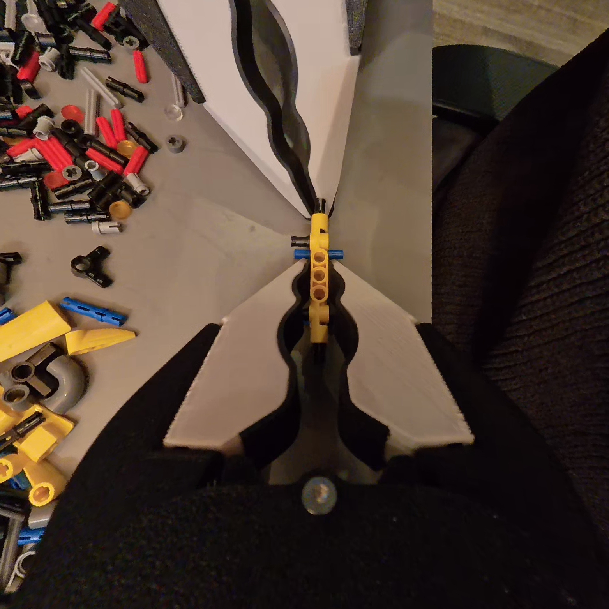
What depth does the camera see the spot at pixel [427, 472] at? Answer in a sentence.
The camera is 0.060 m from the spot at pixel [427, 472].
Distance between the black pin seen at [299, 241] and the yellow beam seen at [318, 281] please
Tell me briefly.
Around 0.027 m.
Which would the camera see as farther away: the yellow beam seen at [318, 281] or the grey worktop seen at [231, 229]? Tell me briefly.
The grey worktop, I'd say.
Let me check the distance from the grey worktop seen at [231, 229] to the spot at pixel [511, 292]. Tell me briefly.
~0.153 m
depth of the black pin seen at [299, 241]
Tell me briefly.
0.145 m or so.
